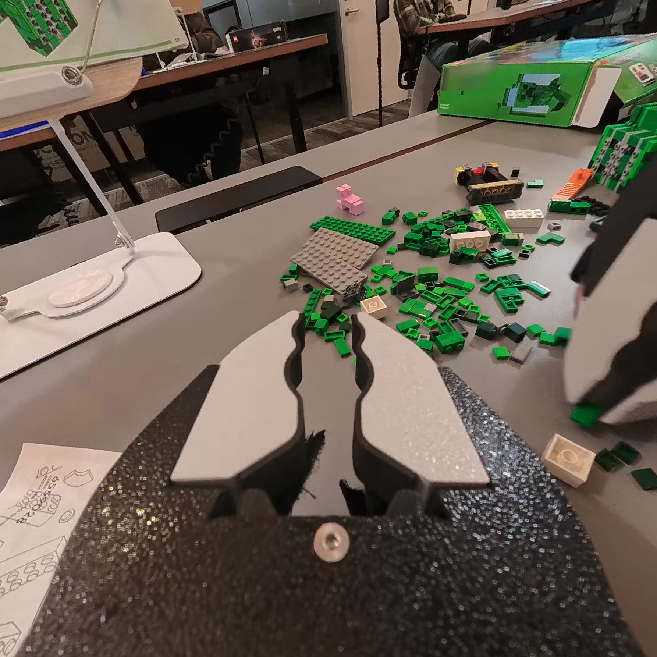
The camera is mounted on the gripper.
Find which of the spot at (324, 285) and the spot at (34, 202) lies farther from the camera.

That would be the spot at (34, 202).

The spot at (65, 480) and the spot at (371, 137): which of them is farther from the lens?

The spot at (371, 137) is deeper.

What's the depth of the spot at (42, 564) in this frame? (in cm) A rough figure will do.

The camera is 14 centimetres from the spot at (42, 564).

